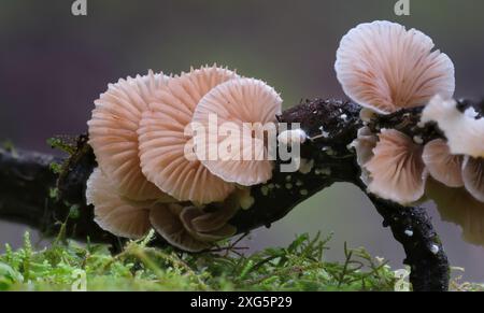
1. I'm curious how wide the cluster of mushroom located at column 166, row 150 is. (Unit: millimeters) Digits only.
25
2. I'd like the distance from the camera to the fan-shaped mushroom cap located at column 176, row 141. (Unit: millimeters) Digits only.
134
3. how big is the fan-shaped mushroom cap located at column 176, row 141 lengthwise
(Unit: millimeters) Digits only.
17
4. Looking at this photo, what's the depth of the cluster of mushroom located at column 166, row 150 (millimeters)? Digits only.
133
